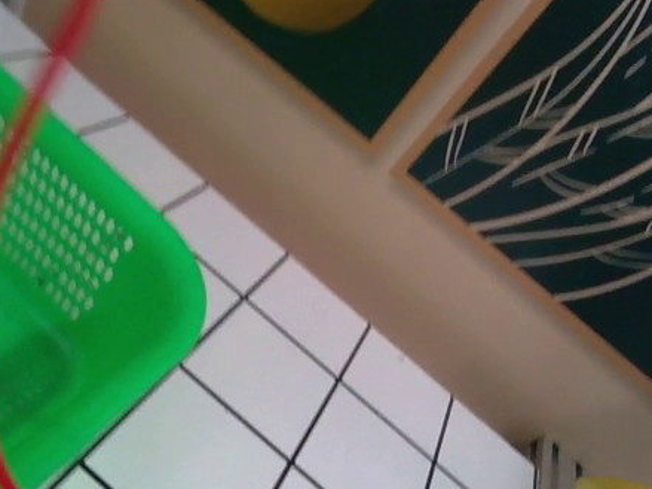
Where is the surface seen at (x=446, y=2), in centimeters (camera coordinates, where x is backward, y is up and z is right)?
(-49.1, 19.1, 9.4)

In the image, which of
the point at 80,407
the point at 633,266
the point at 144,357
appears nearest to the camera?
the point at 80,407

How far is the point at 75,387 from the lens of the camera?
12.50 inches

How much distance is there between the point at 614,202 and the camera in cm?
50.1

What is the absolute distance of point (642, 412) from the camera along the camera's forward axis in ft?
1.815

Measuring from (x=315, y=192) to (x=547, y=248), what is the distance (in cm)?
21.6

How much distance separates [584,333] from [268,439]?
0.319 metres

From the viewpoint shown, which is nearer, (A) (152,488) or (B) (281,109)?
(A) (152,488)

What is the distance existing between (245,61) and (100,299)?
0.316 m

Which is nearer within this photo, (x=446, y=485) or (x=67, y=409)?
(x=67, y=409)

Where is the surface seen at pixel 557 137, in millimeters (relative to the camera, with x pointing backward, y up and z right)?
(-498, 85, 185)

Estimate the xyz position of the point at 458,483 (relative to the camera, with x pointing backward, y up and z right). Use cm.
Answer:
(-46.5, -19.0, 10.5)

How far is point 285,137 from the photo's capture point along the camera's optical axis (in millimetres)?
575

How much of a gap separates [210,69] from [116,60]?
10.8 centimetres

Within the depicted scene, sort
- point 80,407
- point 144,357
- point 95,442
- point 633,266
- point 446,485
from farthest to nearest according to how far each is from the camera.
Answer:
point 633,266
point 446,485
point 95,442
point 144,357
point 80,407

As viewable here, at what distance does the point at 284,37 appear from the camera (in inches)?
21.42

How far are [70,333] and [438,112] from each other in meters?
0.352

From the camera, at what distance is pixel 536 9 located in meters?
0.473

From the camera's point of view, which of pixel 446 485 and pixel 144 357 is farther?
pixel 446 485

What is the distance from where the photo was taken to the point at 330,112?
55.3cm

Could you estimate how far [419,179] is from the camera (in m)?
0.547

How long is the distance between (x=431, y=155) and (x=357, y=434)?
0.826 feet

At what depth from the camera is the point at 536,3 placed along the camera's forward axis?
472mm
